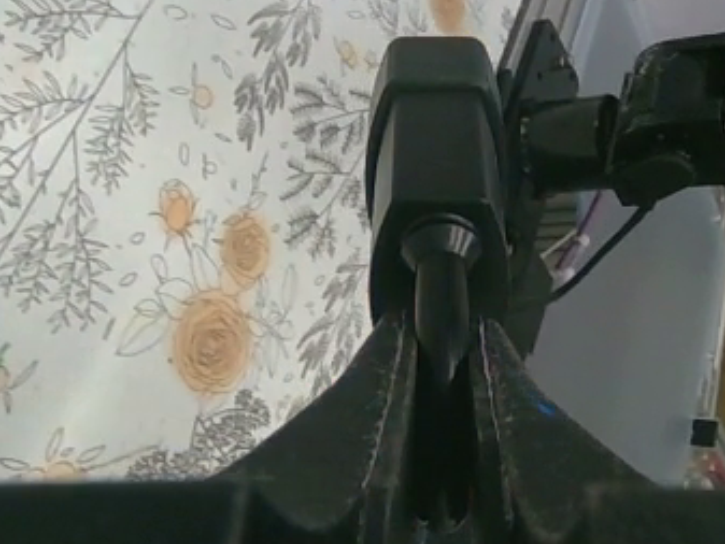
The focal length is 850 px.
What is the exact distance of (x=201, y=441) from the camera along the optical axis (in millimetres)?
339

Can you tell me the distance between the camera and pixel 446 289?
0.429ft

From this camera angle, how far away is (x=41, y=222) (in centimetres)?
28.7

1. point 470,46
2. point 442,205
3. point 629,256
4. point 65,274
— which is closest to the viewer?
point 442,205

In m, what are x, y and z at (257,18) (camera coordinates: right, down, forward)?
(-0.045, -0.110, 0.366)

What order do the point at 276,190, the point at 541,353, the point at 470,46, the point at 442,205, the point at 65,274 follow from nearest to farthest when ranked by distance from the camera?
the point at 442,205
the point at 470,46
the point at 65,274
the point at 276,190
the point at 541,353

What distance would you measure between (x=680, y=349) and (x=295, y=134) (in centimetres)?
59.9

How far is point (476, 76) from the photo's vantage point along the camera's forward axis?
0.507 feet

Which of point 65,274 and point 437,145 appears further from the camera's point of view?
point 65,274

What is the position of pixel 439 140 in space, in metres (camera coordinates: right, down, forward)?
(0.014, -0.023, 0.146)

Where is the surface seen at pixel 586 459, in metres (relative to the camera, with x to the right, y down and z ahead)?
(0.022, 0.019, 0.083)

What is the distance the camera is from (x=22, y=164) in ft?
0.924

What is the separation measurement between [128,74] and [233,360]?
0.392 ft

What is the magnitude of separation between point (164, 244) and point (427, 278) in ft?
0.694

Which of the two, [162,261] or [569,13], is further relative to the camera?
[569,13]

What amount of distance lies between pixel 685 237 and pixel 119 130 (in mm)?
703

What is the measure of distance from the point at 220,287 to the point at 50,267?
0.075 metres

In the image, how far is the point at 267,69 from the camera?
14.58 inches

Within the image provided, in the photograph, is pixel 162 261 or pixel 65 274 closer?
pixel 65 274

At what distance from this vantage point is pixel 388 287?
0.479 feet

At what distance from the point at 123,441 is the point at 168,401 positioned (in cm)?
2.3

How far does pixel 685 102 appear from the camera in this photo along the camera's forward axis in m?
0.457

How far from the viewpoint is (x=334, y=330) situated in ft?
1.321
